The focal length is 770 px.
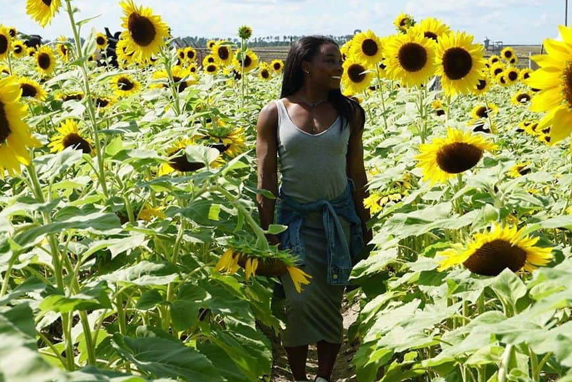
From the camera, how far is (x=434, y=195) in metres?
2.93

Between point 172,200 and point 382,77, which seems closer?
point 172,200

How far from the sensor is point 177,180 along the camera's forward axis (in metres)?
2.03

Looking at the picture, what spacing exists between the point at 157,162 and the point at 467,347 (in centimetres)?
136

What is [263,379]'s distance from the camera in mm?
3634

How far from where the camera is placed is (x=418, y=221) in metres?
2.37

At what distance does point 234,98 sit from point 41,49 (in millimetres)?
2095

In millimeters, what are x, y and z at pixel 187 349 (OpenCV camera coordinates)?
(-218, 349, 1689)

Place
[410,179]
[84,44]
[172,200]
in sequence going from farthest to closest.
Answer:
[410,179] > [172,200] > [84,44]

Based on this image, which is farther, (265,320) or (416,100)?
(416,100)

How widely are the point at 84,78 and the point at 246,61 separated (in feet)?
24.0

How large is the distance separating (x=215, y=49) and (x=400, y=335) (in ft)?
23.5

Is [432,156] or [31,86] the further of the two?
[31,86]

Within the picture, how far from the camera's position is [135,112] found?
4.29 m

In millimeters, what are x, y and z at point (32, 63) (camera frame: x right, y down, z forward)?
(-3671, -1841, 11215)

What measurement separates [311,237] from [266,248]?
167 cm

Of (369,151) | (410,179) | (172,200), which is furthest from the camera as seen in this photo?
(369,151)

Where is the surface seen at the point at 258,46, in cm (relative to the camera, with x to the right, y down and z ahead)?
(-182, -963, 5144)

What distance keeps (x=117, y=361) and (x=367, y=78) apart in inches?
174

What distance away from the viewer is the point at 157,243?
2412 millimetres

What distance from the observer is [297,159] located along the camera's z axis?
3.83 m

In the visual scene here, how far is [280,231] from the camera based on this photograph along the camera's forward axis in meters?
2.07

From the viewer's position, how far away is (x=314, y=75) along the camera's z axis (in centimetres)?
391
